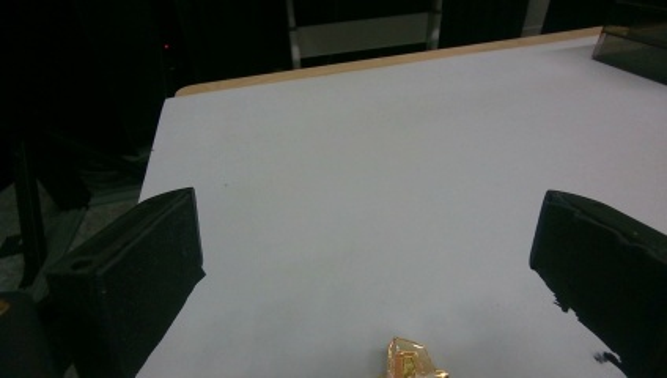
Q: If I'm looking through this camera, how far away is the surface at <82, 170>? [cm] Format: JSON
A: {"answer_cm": 149.6}
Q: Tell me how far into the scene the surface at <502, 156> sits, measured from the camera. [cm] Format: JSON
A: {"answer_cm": 28.2}
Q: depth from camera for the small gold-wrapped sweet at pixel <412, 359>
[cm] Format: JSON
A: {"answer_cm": 14.3}
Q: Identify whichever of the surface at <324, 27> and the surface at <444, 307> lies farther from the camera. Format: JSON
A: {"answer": "surface at <324, 27>"}
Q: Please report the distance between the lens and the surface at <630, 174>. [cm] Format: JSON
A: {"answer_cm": 25.5}
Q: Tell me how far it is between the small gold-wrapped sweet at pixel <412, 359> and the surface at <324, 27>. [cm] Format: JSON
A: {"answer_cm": 172.9}
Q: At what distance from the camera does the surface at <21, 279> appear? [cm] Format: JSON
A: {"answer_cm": 113.5}
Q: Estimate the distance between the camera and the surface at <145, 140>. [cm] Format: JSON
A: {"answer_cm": 135.8}
